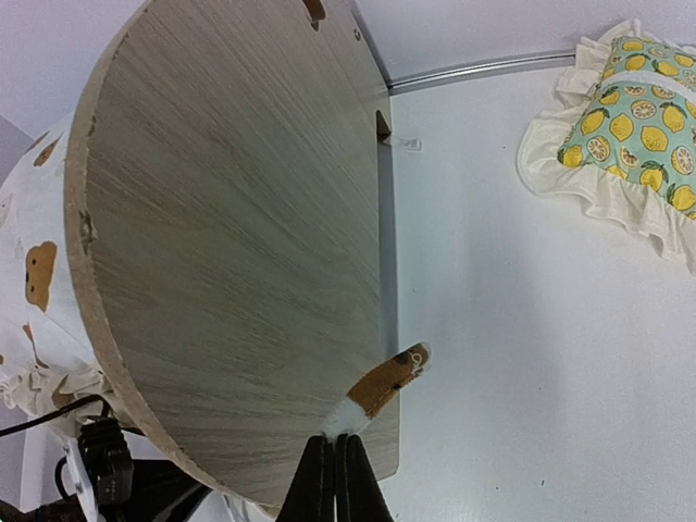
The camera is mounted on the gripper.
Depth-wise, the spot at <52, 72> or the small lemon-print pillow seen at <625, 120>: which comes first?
The small lemon-print pillow seen at <625, 120> is closer to the camera.

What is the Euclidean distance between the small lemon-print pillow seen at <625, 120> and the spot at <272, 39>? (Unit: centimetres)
26 cm

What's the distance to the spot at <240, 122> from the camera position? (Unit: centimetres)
Roughly 13 cm.

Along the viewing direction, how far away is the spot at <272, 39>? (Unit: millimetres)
That's 160 mm.

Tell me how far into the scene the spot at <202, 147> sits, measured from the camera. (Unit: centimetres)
Its depth is about 11 cm.

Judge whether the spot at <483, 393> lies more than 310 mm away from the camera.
No.

